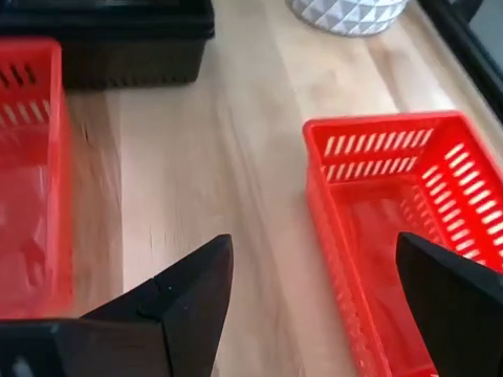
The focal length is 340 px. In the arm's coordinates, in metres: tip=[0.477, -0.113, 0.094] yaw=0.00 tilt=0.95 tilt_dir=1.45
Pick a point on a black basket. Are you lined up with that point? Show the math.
Black basket: pixel (134, 45)
Where the gripper would land if lowered straight down: (275, 317)
Offset right in the picture ≈ -0.101 m
Offset up in the picture ≈ 0.149 m
Picture right, in the arm's axes = (cos(yaw), sin(yaw)) = (cos(0.00), sin(0.00)) = (1.000, 0.000)
Picture up, in the arm's axes = (-sin(yaw), cos(yaw)) = (0.000, 1.000)
Move = offset right × picture right + offset up × picture up = -0.101 × (1.000, 0.000) + 0.149 × (0.000, 1.000) = (-0.101, 0.149) m
Target = tip + move = (0.477, -0.113) + (-0.101, 0.149) = (0.376, 0.036) m
Length of the move = √((-0.101)² + 0.149²) = 0.180 m
Lined up (within 0.02 m)? 0.180 ≥ 0.02, so no
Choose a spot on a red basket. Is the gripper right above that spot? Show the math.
Red basket: pixel (403, 177)
Where the gripper would land if lowered straight down: (275, 317)
Offset right in the picture ≈ 0.093 m
Offset up in the picture ≈ 0.102 m
Picture right, in the arm's axes = (cos(yaw), sin(yaw)) = (cos(0.00), sin(0.00)) = (1.000, 0.000)
Picture up, in the arm's axes = (-sin(yaw), cos(yaw)) = (0.000, 1.000)
Move = offset right × picture right + offset up × picture up = 0.093 × (1.000, 0.000) + 0.102 × (0.000, 1.000) = (0.093, 0.102) m
Target = tip + move = (0.477, -0.113) + (0.093, 0.102) = (0.570, -0.011) m
Length of the move = √(0.093² + 0.102²) = 0.138 m
Lined up (within 0.02 m)? 0.138 ≥ 0.02, so no
